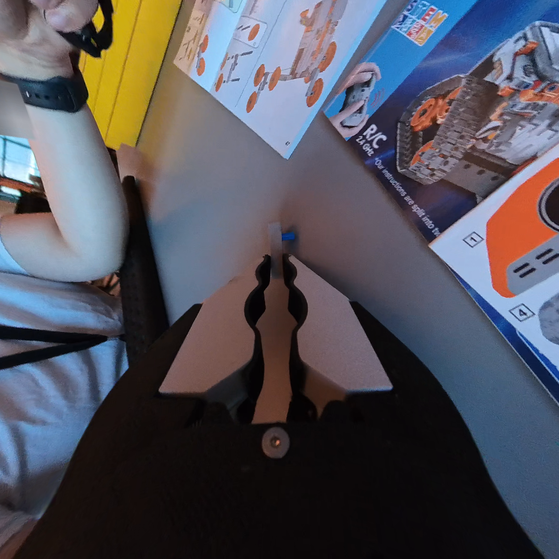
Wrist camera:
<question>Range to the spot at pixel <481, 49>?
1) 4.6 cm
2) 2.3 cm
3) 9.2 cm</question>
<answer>3) 9.2 cm</answer>
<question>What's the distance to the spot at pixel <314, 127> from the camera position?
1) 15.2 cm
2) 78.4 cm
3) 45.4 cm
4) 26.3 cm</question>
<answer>1) 15.2 cm</answer>
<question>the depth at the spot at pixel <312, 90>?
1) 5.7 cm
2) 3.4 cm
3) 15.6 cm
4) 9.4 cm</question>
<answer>3) 15.6 cm</answer>
